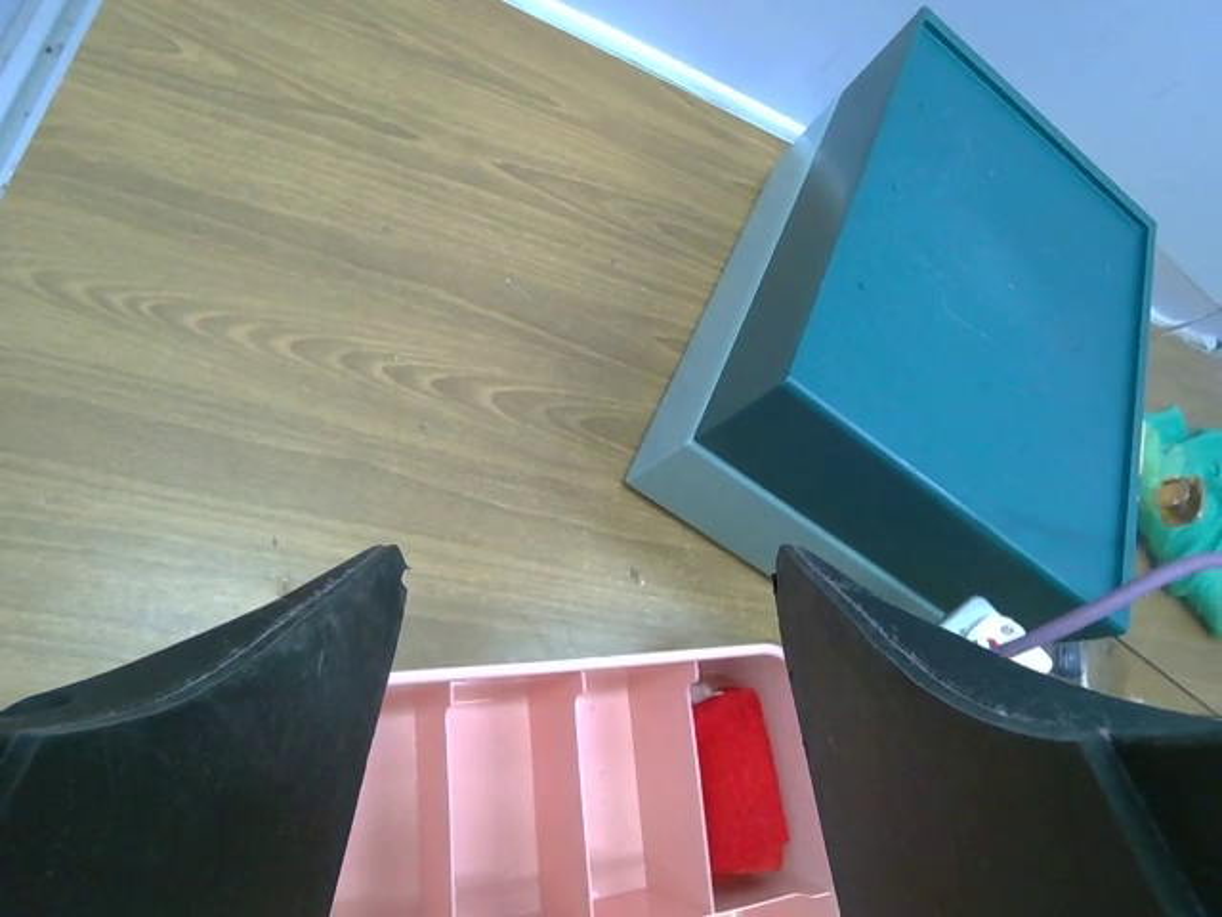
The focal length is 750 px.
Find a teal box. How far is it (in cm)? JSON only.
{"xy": [923, 383], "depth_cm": 36.7}
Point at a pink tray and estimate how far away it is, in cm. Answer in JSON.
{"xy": [531, 791], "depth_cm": 38.4}
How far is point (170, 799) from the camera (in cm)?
7.2
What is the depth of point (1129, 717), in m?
0.066
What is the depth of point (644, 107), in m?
0.570
